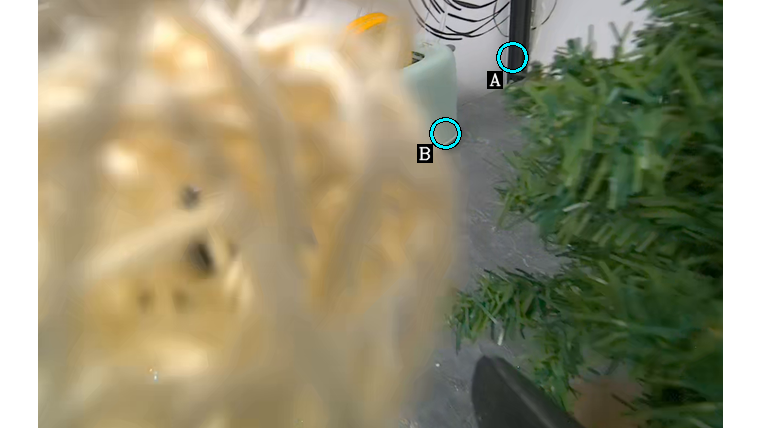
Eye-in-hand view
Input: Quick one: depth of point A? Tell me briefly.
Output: Around 886 millimetres.
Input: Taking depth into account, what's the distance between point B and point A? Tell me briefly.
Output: About 358 millimetres.
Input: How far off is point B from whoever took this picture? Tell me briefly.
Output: 659 millimetres.
